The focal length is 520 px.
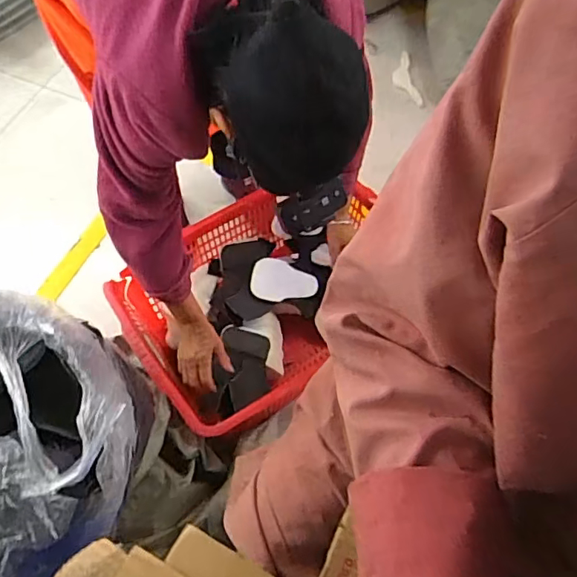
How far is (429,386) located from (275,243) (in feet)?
2.91

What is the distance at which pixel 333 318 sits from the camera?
38.0 centimetres

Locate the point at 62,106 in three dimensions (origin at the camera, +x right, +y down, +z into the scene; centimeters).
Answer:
(-68.2, -54.8, 154.5)

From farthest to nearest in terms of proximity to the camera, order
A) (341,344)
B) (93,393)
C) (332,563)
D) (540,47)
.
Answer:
(93,393) → (332,563) → (341,344) → (540,47)

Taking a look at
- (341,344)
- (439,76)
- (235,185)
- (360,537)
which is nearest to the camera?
(360,537)

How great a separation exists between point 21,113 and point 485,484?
1.63m

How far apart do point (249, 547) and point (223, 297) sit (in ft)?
2.02

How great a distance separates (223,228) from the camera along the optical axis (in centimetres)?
112.9

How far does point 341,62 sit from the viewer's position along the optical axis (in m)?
0.51

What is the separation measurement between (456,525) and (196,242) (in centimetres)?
89.0

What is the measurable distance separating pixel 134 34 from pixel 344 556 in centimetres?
60.2

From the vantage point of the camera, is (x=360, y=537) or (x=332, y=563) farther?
(x=332, y=563)

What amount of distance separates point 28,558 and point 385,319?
436 millimetres

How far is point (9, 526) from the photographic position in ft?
1.69

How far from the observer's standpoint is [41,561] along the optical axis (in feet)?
1.71

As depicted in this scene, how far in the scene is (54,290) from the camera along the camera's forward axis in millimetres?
1246

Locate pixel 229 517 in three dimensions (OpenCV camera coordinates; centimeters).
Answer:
(-6.3, 24.2, 55.1)

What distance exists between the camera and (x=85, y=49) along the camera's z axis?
0.83 meters

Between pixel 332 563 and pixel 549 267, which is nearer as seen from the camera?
pixel 549 267

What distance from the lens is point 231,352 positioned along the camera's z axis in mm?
1016

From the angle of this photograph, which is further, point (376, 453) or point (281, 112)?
point (281, 112)

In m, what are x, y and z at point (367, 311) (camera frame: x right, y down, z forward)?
(0.056, 0.016, 0.369)

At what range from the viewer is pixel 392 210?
0.31 metres
